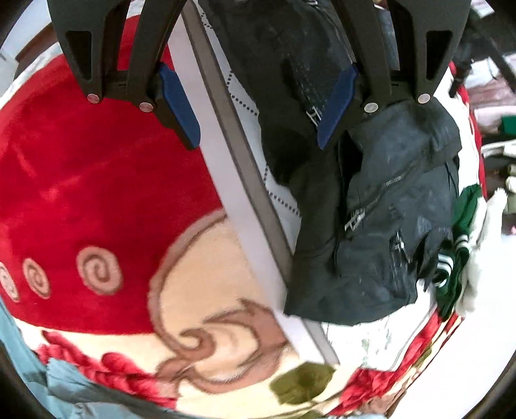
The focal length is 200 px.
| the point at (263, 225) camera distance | 0.203 m |
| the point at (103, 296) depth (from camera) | 0.155 m |
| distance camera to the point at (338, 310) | 0.202 m |
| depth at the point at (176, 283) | 0.181 m |
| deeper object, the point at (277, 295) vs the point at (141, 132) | The point at (277, 295) |
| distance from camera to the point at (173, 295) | 0.179 m |
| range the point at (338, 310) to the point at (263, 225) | 0.143 m |
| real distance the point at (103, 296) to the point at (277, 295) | 0.207 m |
